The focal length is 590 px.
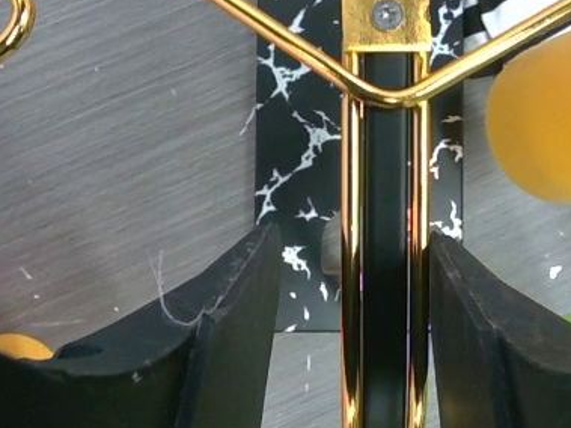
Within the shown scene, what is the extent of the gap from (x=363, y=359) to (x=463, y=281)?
0.144 feet

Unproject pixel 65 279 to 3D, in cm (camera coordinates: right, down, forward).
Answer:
(-15.0, 4.4, 43.2)

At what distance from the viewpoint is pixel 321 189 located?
0.394 m

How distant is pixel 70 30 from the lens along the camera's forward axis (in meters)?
0.422

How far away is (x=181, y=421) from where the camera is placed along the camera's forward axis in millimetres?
70

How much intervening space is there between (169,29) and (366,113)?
32.0 centimetres

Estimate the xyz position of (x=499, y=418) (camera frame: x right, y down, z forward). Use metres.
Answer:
(0.026, 0.025, 0.072)

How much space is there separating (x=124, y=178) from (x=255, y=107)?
0.103 m

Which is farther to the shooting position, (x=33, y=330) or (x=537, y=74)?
(x=33, y=330)

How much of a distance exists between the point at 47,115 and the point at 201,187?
11.8cm

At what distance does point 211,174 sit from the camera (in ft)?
1.374

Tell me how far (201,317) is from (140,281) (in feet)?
1.142

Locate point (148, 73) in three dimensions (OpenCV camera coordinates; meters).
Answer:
(-0.094, -0.098, 0.419)

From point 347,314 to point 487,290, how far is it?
0.152 feet

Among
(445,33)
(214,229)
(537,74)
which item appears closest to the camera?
(537,74)

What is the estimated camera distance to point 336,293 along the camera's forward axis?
1.303 ft

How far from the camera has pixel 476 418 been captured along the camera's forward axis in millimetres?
85

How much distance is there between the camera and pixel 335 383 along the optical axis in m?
0.419

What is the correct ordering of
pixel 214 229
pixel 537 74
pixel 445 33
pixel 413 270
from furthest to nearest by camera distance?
pixel 214 229, pixel 445 33, pixel 537 74, pixel 413 270

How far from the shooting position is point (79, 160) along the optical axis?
1.399ft

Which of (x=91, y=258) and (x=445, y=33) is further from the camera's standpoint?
(x=91, y=258)

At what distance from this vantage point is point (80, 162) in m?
0.426

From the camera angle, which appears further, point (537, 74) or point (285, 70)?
point (285, 70)
